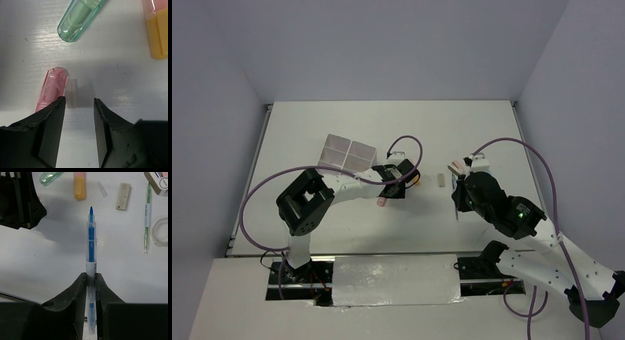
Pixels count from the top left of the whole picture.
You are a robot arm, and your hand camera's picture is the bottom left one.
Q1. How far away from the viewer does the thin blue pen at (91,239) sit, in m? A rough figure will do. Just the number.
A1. 0.13

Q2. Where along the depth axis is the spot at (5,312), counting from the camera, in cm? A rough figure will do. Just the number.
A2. 3

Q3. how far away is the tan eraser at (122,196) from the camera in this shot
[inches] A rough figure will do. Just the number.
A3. 12

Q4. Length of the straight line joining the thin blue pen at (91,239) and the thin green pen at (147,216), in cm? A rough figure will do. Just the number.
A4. 22

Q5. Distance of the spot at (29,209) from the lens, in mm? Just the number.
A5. 266

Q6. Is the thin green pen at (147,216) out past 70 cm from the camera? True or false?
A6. False

